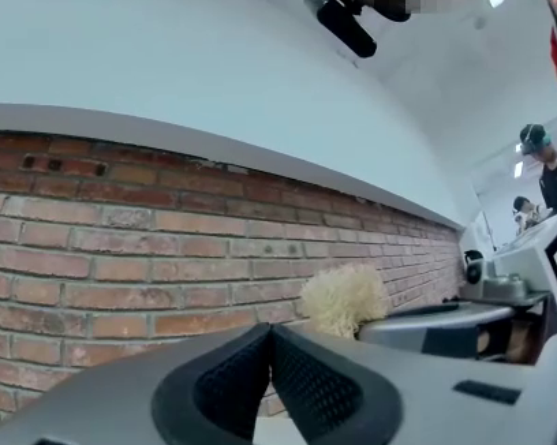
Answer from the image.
Input: Do you have the scrubber in sight? Return a boolean.
Output: true
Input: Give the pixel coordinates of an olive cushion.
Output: not visible
